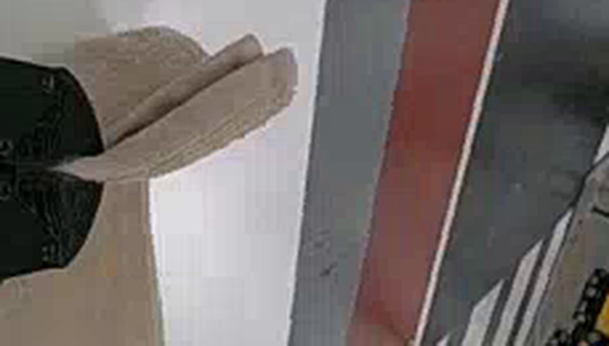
What's the depth of the surface at (349, 126) in this frame?
[A] 2.25 meters [B] 4.39 meters [C] 0.59 meters [D] 1.15 meters

[A] 2.25 meters

At what distance from the camera does the surface at (400, 115) appear?
[A] 2.53 meters [B] 1.47 meters

[A] 2.53 meters

Find the distance between the surface at (402, 190) and the camera.
[A] 2.83 meters [B] 4.12 meters [C] 1.94 meters

[A] 2.83 meters

